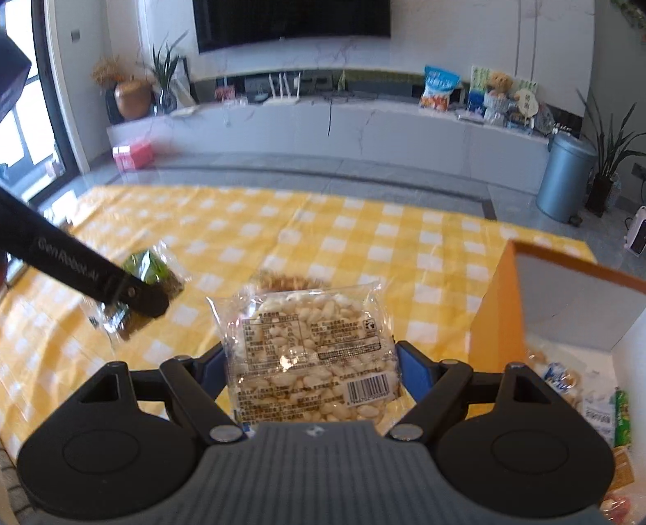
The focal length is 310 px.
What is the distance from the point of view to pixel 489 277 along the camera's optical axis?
351 mm

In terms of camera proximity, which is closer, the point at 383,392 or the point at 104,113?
the point at 383,392

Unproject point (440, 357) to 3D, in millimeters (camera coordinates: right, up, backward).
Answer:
(115, -91, -273)

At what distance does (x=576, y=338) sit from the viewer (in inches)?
9.78

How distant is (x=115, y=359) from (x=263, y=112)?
1618mm

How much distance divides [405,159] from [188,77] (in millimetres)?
1617

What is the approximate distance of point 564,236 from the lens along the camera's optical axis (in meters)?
1.09

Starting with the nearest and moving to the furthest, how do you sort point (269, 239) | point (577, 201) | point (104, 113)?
point (269, 239)
point (577, 201)
point (104, 113)

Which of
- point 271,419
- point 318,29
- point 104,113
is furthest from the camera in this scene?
point 104,113

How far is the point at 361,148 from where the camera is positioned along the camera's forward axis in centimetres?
155.5

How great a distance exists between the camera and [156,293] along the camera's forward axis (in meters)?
0.15

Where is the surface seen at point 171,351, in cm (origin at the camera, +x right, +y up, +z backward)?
(-16.0, -9.3, -28.7)

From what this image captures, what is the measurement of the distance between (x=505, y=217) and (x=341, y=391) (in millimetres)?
1368

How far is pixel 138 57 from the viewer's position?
1.66m

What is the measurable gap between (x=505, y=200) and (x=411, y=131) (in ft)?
1.92

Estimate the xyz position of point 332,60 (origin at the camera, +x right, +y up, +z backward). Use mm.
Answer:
(61, 1167, -1500)

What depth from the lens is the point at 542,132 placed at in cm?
123.2

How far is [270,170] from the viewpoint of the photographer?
1563 millimetres

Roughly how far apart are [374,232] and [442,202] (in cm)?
98.6

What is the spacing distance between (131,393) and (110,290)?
0.07m

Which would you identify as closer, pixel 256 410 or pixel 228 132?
pixel 256 410

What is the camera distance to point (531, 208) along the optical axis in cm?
125.2
